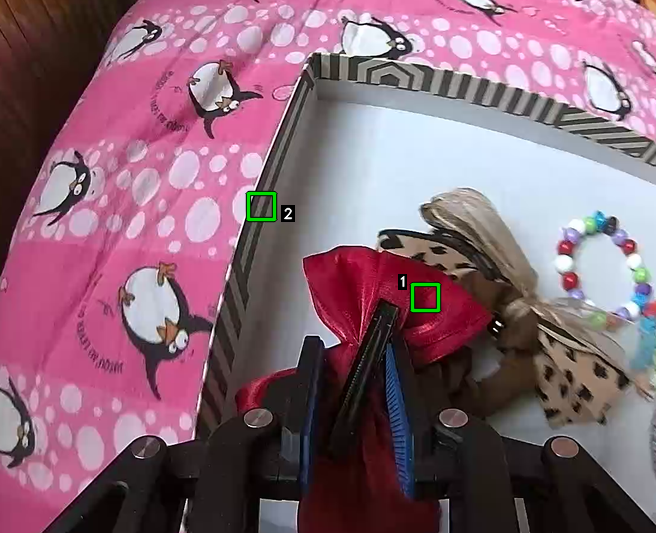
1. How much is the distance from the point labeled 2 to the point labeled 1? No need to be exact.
7 centimeters
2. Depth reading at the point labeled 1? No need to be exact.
12 centimeters
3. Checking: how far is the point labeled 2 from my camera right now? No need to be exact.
15 centimeters
